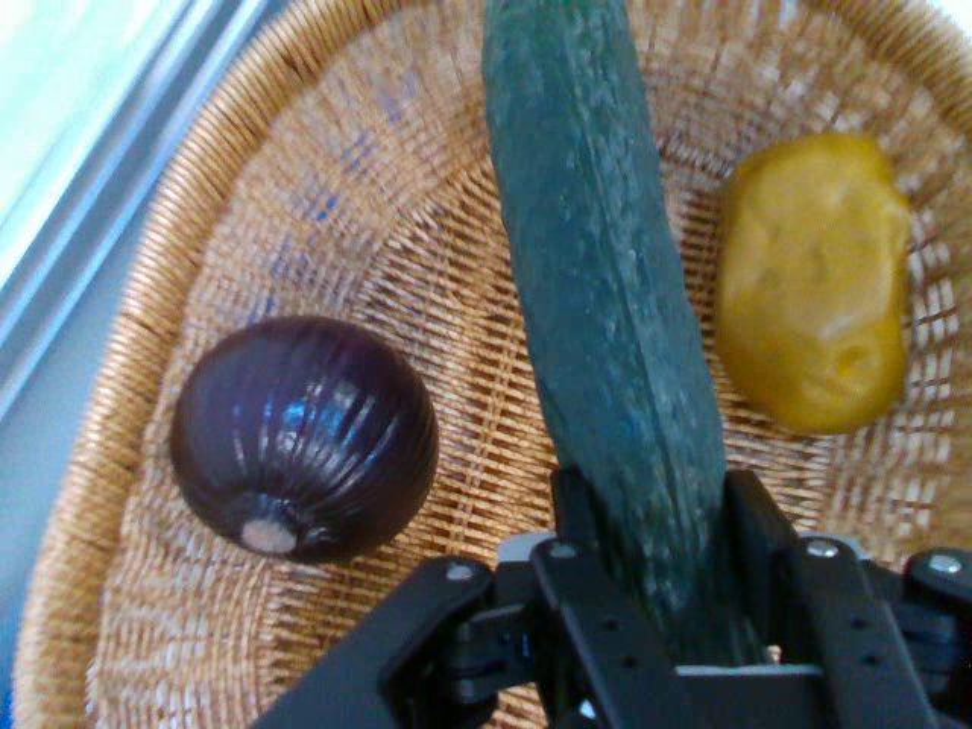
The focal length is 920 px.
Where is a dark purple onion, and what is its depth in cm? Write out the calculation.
Position in the image: (306, 438)
Endpoints: (175, 411), (435, 466)
Size in pixels = √((435 − 175)² + (466 − 411)²) = 266 px
True size ≈ 7.7 cm
Distance = focal length × true size ÷ size in pixels = 920 × 7.7 ÷ 266 = 26.6 cm
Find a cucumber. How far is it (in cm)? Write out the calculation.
Position in the image: (608, 304)
Endpoints: (528, 351), (693, 313)
Size in pixels = √((693 − 528)² + (351 − 313)²) = 169 px
True size ≈ 3.2 cm
Distance = focal length × true size ÷ size in pixels = 920 × 3.2 ÷ 169 = 17.4 cm
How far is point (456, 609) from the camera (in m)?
0.126
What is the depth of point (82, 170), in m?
0.391
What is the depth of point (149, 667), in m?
0.295
